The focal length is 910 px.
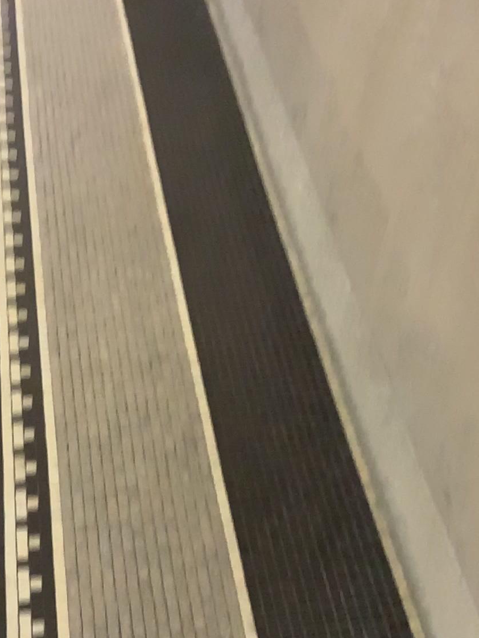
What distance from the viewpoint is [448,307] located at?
132 cm

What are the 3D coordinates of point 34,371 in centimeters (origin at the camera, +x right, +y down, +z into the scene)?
(-41, 10, 180)

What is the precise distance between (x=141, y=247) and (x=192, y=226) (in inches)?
5.7

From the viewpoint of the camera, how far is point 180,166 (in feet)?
7.63

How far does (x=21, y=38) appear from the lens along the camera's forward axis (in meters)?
2.67

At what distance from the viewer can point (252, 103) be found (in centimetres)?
239

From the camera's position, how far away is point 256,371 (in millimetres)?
1876

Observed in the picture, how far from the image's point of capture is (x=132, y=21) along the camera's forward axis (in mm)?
2798

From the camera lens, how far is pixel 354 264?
67.1 inches

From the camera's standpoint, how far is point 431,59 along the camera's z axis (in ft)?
4.40

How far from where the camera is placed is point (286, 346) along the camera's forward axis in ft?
6.35

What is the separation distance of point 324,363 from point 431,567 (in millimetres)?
572

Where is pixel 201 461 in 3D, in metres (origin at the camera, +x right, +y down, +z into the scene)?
(-0.07, 0.27, 1.69)

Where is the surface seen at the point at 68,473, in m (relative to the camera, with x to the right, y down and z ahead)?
(-0.31, 0.28, 1.64)

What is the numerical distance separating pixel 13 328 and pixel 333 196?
0.70 m

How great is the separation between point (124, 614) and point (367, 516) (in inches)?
19.2
